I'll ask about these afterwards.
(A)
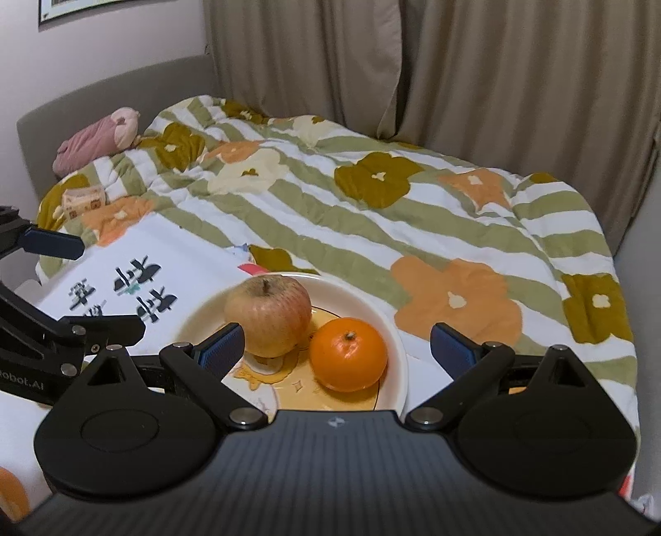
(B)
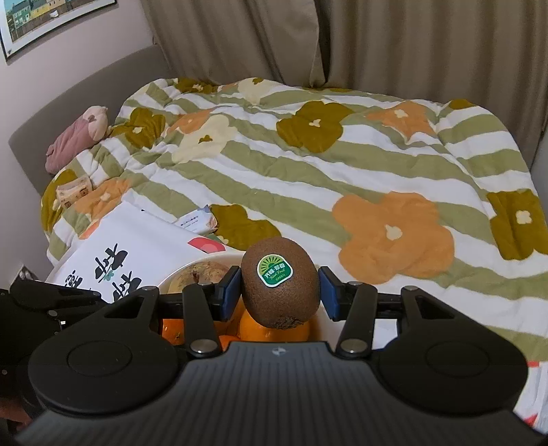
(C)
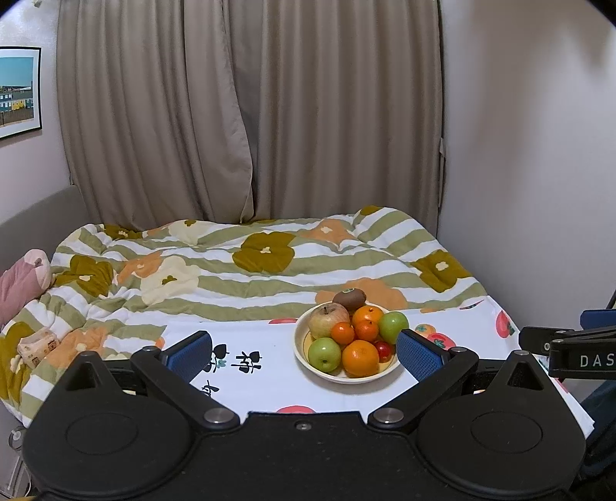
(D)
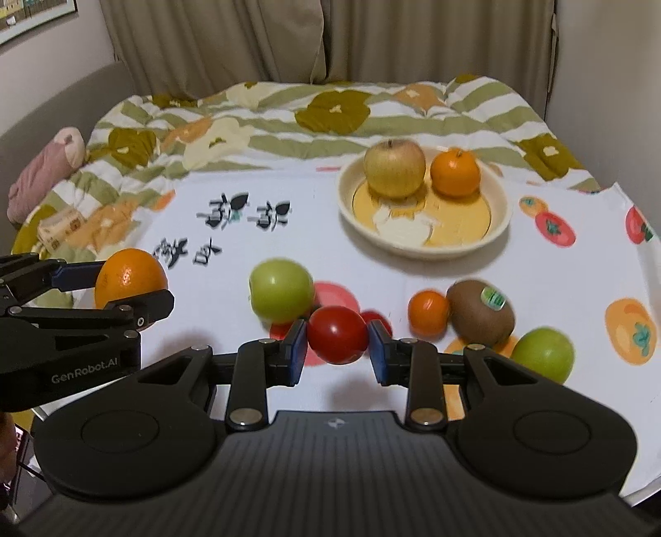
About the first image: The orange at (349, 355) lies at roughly 8.4 inches from the camera.
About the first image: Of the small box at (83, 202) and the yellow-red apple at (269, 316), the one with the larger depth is the small box.
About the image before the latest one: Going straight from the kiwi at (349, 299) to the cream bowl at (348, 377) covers 5.7 inches.
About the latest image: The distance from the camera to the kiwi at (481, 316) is 8.3 inches.
